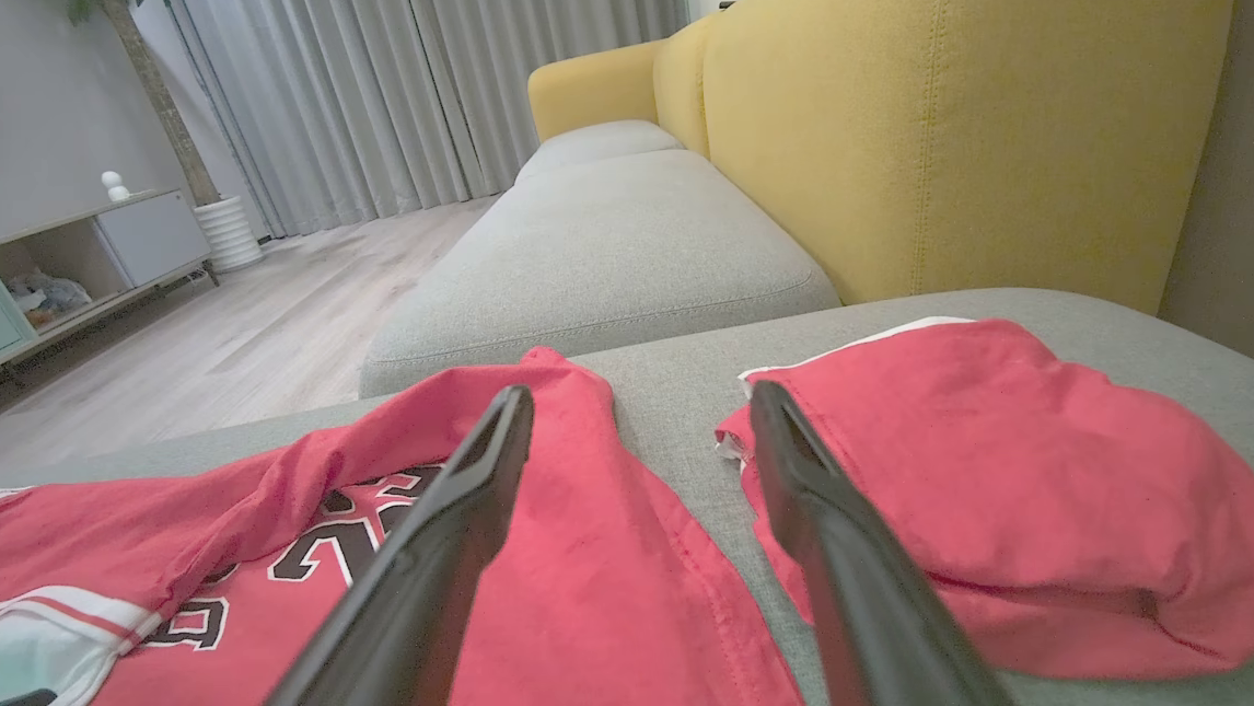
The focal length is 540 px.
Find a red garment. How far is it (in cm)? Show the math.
Location: (984, 489)
Edge pixels: (920, 329), (1211, 672)
Size in pixels = √((1211 - 920)² + (672 - 329)²) = 450 px
Real size ≈ 16.7 cm
Depth = focal length · real size / size in pixels = 540 · 16.7 / 450 = 20.0 cm
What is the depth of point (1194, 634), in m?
0.146
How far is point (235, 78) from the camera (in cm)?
313.5
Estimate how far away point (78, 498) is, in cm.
30.0
